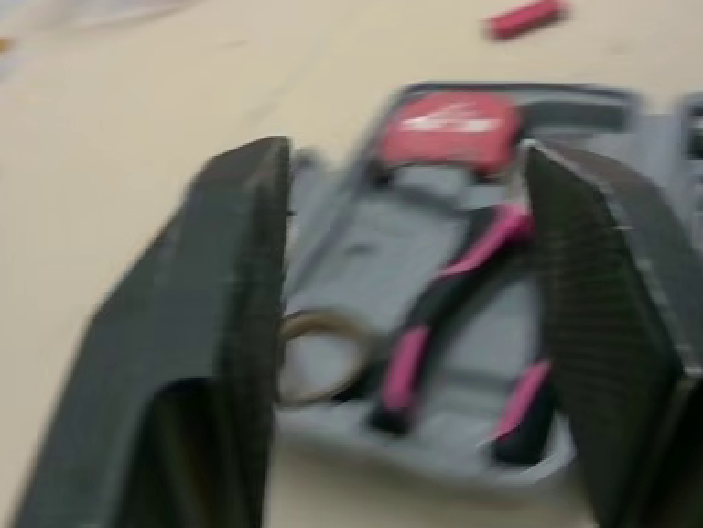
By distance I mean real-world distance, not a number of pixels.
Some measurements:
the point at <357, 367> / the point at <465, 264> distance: 5.3 cm
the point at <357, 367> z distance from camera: 23.3 cm
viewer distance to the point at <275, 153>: 9.4 cm
